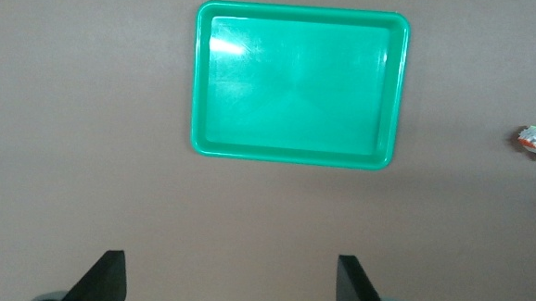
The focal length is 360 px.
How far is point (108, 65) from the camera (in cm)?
61.3
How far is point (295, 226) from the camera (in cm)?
64.9
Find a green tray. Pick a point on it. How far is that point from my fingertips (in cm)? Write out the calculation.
Where the fingertips would meet: pixel (231, 275), depth: about 16.4 cm
Green tray: pixel (299, 84), depth: about 60.3 cm
Ahead = object depth - fingertip depth = 60.3 - 16.4 = 43.9 cm
Right of the fingertips: about 8.7 cm
Down from the fingertips: about -15.5 cm
Total distance = sqrt(ahead^2 + right^2 + down^2) = sqrt(43.9^2 + 8.7^2 + (-15.5)^2) = 47.4 cm
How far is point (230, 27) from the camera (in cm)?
59.2
